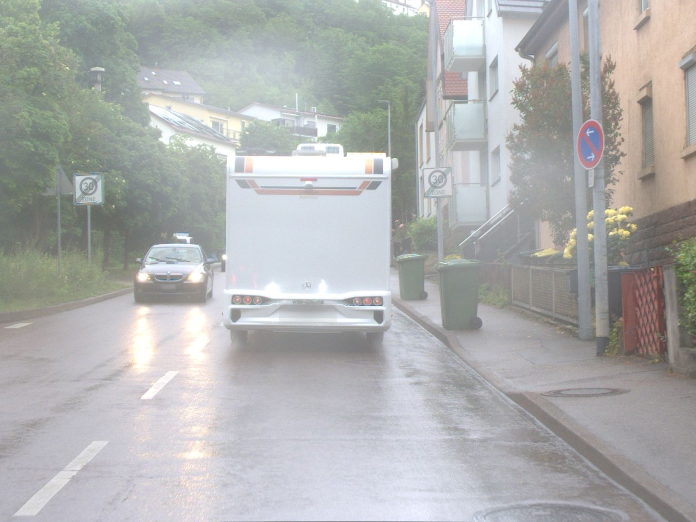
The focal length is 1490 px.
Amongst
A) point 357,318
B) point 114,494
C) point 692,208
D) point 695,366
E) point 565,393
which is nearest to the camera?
point 114,494

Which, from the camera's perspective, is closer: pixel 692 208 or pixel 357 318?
pixel 357 318

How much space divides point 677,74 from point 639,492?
17.6 metres

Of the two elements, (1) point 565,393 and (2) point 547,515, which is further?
(1) point 565,393

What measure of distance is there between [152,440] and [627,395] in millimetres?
4484

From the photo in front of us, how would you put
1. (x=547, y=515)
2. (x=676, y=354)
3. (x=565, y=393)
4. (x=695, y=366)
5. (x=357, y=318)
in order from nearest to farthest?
(x=547, y=515), (x=565, y=393), (x=695, y=366), (x=676, y=354), (x=357, y=318)

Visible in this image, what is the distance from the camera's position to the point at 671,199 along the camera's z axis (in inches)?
1019

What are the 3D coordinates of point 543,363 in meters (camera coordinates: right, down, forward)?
(2.35, 1.23, 17.99)

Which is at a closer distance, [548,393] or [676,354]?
[548,393]

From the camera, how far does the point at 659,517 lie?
810 centimetres

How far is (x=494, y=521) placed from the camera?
8.09 metres

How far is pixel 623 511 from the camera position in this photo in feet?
27.2

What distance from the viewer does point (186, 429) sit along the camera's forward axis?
471 inches

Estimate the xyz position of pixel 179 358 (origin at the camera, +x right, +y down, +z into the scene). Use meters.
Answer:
(-2.13, 1.22, 18.77)

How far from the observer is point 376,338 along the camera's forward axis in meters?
19.9

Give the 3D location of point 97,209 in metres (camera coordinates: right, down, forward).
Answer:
(-8.38, -1.70, 49.85)

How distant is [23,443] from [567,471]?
4030mm

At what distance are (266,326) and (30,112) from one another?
11.9 m

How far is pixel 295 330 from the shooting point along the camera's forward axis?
762 inches

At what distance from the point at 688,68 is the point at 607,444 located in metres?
15.5

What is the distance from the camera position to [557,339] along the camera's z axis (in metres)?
21.2

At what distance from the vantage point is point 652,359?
17.1 m

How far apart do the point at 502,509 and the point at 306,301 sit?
11.0 meters
